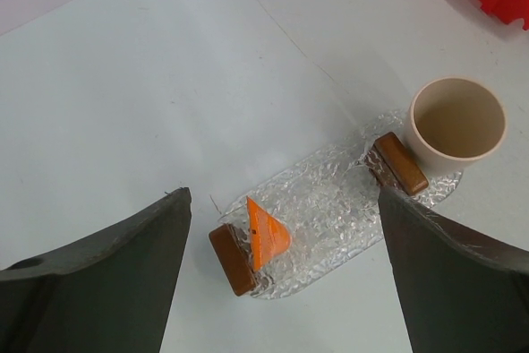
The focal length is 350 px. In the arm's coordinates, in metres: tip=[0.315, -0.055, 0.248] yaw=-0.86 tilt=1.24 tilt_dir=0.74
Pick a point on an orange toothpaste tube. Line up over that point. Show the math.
Orange toothpaste tube: pixel (266, 235)
Where the gripper would land: (310, 241)
Gap right in the picture ≈ -0.024 m
Gap up in the picture ≈ -0.008 m
Picture right, in the arm's axes = (cos(yaw), sin(yaw)) = (cos(-0.86), sin(-0.86)) = (0.652, -0.758)
Picture up, in the arm's axes = (-sin(yaw), cos(yaw)) = (0.758, 0.652)
Move = gap right × picture right + gap up × picture up = -0.024 × (0.652, -0.758) + (-0.008) × (0.758, 0.652) = (-0.022, 0.013) m
Target = tip + move = (0.315, -0.055) + (-0.022, 0.013) = (0.293, -0.042) m
Length of the move = √((-0.022)² + 0.013²) = 0.026 m
Lined up before the move (within 0.02 m)? 0.026 ≥ 0.02, so no
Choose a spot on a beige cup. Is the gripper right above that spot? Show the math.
Beige cup: pixel (456, 123)
Where the gripper would land: (310, 241)
Gap right in the picture ≈ 0.150 m
Gap up in the picture ≈ 0.106 m
Picture right, in the arm's axes = (cos(yaw), sin(yaw)) = (cos(-0.86), sin(-0.86)) = (0.652, -0.758)
Picture up, in the arm's axes = (-sin(yaw), cos(yaw)) = (0.758, 0.652)
Move = gap right × picture right + gap up × picture up = 0.150 × (0.652, -0.758) + 0.106 × (0.758, 0.652) = (0.178, -0.045) m
Target = tip + move = (0.315, -0.055) + (0.178, -0.045) = (0.493, -0.100) m
Length of the move = √(0.178² + (-0.045)²) = 0.184 m
Lined up (within 0.02 m)? 0.184 ≥ 0.02, so no
